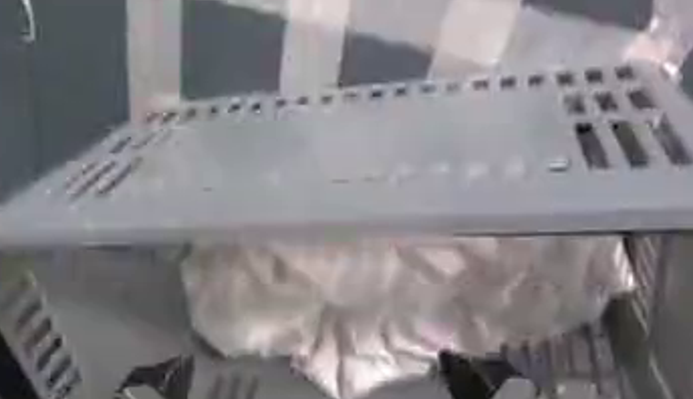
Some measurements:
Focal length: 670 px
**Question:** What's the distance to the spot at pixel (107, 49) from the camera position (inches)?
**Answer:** About 15.3 inches.

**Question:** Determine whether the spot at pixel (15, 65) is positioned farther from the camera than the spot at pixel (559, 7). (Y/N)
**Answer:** Y.

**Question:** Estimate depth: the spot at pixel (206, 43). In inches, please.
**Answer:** About 14.9 inches.

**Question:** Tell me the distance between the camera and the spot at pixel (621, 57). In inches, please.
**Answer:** About 13.9 inches.

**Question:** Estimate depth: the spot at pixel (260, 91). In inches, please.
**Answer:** About 15.3 inches.

